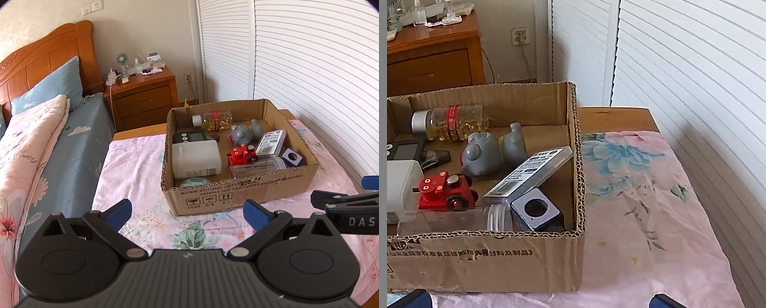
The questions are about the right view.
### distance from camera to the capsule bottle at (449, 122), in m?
0.384m

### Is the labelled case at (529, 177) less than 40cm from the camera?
yes

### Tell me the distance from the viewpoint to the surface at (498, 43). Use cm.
152.3cm

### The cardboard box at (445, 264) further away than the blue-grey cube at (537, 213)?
no

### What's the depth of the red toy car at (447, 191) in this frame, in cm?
26.6cm

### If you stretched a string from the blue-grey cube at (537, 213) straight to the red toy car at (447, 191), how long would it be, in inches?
3.1in

